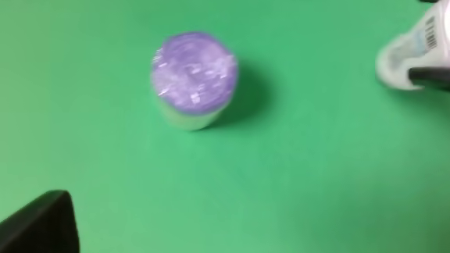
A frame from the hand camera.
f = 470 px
With 30 centimetres more along my pointing direction, would I still be short of the bottle near (449, 38)? Answer yes or no.
no
